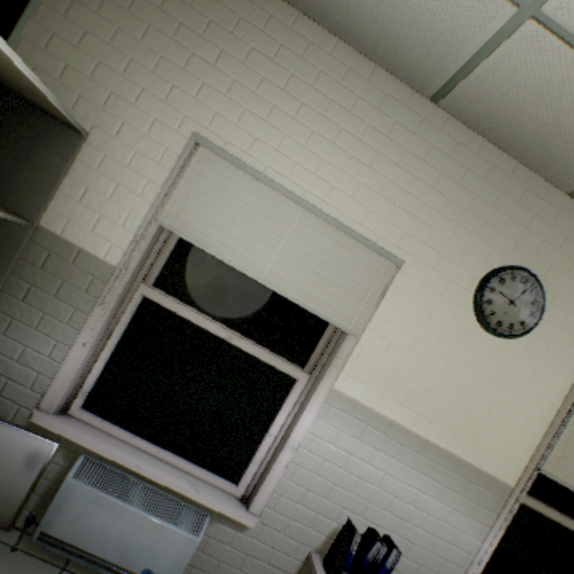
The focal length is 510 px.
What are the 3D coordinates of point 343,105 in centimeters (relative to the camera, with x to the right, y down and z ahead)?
(32, -100, 297)

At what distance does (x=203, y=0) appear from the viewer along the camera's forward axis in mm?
2906

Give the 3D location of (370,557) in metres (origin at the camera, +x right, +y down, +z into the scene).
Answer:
(0.45, 1.46, 2.64)

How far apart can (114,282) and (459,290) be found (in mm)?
1952

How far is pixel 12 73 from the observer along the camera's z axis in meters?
2.04

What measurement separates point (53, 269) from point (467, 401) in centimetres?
247

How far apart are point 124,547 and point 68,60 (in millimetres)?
2578

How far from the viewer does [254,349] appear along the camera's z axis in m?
3.01

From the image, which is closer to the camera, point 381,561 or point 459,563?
point 381,561

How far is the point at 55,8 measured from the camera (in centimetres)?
283

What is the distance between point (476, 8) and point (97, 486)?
2875 mm

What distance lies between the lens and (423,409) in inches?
118

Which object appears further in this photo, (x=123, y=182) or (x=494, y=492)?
(x=494, y=492)

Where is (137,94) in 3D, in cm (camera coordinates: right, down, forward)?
(-78, -100, 286)

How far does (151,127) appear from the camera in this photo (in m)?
2.87

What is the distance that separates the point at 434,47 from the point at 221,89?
1122 mm

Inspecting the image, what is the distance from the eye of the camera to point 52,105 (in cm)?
225

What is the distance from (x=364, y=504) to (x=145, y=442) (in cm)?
134

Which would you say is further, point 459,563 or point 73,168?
point 459,563

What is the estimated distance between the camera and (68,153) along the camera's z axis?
2.63 meters

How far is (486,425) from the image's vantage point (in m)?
3.04
